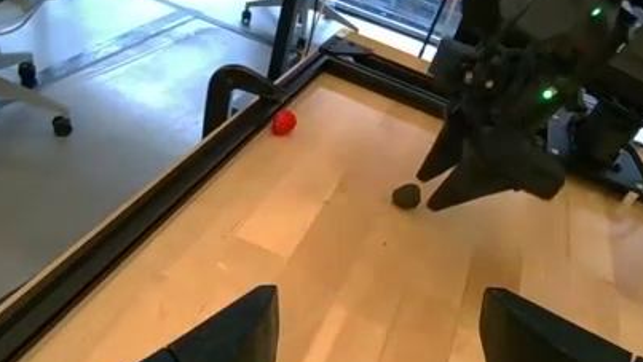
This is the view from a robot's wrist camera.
Pixel (524, 249) is how far from the camera?
a. 1071 millimeters
b. 498 millimeters
c. 231 millimeters
d. 107 millimeters

b

Which has the larger depth value, pixel (2, 61) or pixel (599, 286)?
a. pixel (599, 286)
b. pixel (2, 61)

b

I'd like to know the distance between pixel (530, 281) and pixel (264, 131).
a. 140 millimeters
b. 303 millimeters

b

